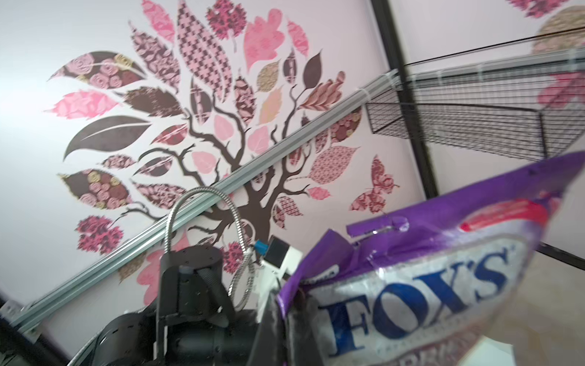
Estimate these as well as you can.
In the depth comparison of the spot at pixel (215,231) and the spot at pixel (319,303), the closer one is the spot at pixel (319,303).
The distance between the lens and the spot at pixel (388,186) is 79.1 cm.
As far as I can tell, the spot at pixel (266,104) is 58.0 cm from the camera.
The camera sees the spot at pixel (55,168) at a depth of 45.8 cm.
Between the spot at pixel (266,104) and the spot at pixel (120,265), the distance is 45.7 cm.
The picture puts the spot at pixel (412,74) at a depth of 65.8 cm.
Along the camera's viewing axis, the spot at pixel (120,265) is 52.0 cm out.
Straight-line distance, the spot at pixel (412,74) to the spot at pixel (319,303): 71.9 cm.
